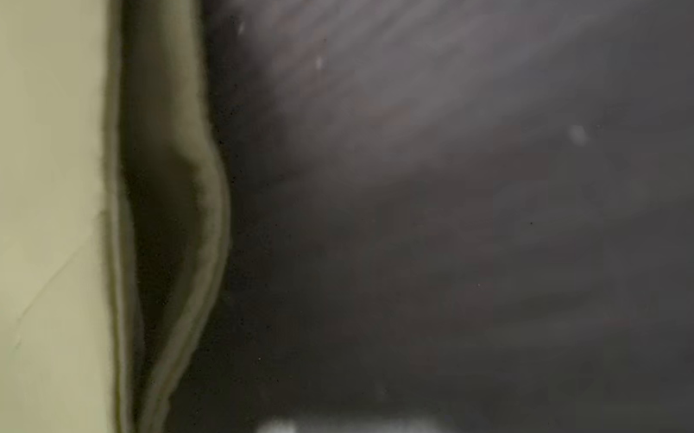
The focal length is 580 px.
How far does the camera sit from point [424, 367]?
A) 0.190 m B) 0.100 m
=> B
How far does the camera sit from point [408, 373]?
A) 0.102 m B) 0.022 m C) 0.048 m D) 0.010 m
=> A
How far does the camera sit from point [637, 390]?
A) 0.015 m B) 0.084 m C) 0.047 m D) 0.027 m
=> B
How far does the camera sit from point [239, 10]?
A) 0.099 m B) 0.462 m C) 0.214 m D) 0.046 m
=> A
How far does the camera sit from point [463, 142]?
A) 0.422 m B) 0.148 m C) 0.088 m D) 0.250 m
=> C
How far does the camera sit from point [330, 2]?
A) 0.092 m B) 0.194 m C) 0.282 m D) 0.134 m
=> A
